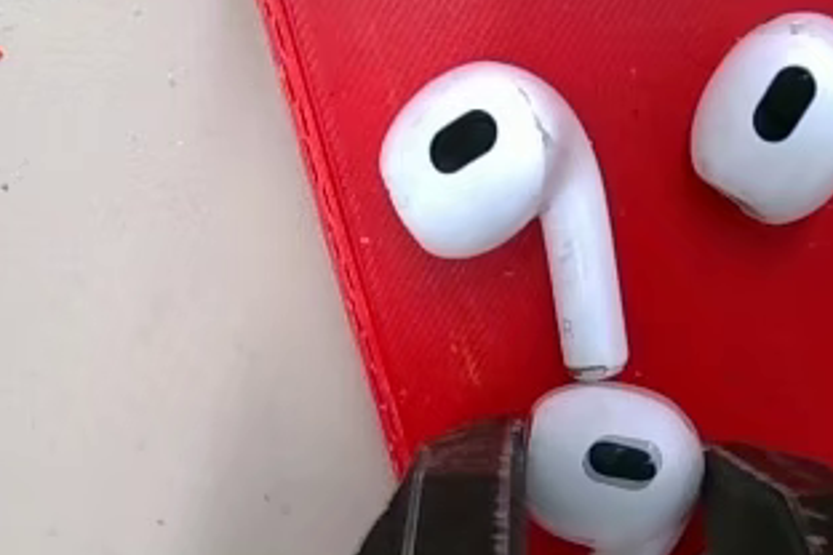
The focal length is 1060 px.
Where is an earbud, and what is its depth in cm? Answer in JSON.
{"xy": [484, 153], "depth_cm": 9.2}
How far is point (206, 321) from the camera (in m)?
0.110
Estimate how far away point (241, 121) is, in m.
0.105
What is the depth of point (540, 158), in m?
0.092
